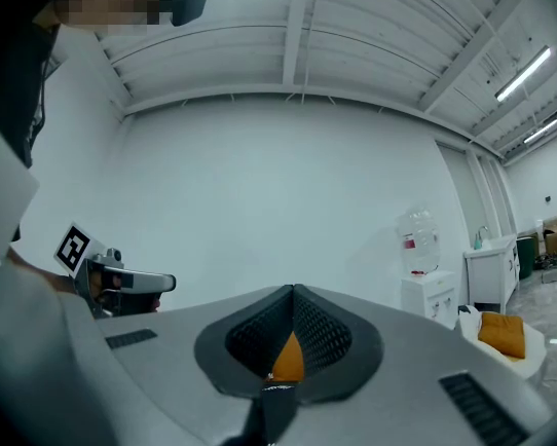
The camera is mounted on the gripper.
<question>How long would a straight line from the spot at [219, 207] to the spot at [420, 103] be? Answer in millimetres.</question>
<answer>The estimated distance from the spot at [420, 103] to the spot at [219, 207] is 2868mm.</answer>
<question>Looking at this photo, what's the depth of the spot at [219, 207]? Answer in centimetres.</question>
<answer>Looking through the camera, the spot at [219, 207] is about 115.3cm away.</answer>
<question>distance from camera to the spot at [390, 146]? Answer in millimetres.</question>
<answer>The spot at [390, 146] sits 1342mm from the camera.</answer>
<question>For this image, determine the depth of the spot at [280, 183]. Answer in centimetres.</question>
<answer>From the viewpoint of this photo, the spot at [280, 183] is 120.4cm away.</answer>
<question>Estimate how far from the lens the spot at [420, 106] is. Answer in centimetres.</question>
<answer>Looking through the camera, the spot at [420, 106] is about 129.0cm away.</answer>
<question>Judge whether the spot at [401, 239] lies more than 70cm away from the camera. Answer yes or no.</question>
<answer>yes</answer>
